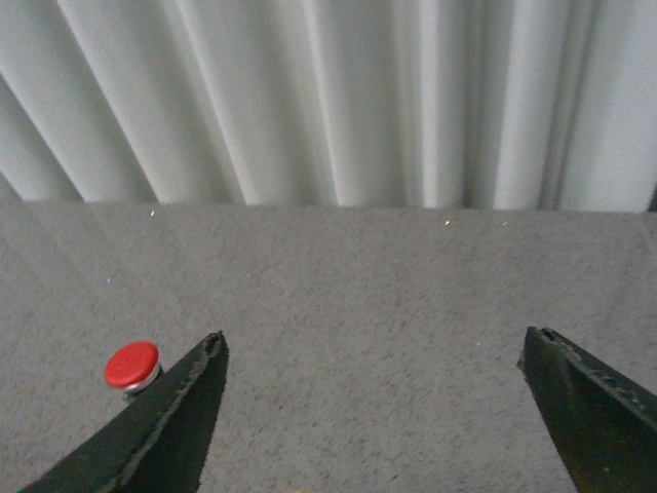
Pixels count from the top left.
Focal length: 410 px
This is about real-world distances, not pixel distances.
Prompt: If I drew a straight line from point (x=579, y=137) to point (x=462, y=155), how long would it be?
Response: About 4.9 inches, straight-line.

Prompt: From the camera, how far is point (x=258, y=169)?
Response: Point (x=258, y=169) sits about 22.9 inches away.

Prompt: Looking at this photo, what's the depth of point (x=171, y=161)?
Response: About 24.4 inches from the camera.

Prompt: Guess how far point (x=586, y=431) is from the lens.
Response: It's about 3.2 inches away.

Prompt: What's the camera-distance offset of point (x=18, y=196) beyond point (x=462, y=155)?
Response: It's 10.8 inches deeper.

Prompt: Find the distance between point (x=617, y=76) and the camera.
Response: The camera is 15.3 inches from point (x=617, y=76).

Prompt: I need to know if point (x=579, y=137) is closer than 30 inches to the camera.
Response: yes

